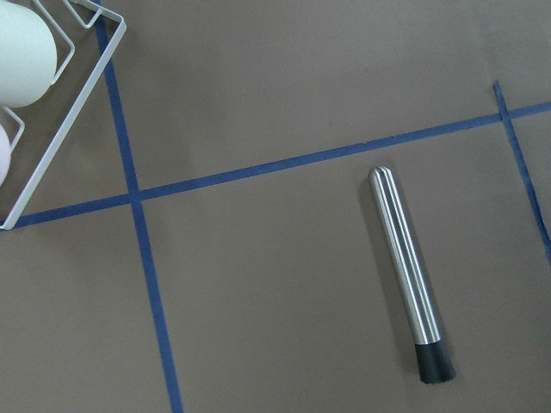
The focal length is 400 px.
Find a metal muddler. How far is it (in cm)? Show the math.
Pixel: (433, 359)
Opposite edges: (375, 168), (439, 382)
Span in pixels = √((439 − 375)² + (382 − 168)²) = 223 px
True span ≈ 20.8 cm
Distance = focal length × true span ÷ span in pixels = 400 × 20.8 ÷ 223 = 37.3 cm
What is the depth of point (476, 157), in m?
0.428
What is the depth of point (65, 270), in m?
0.359
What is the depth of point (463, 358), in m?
0.395
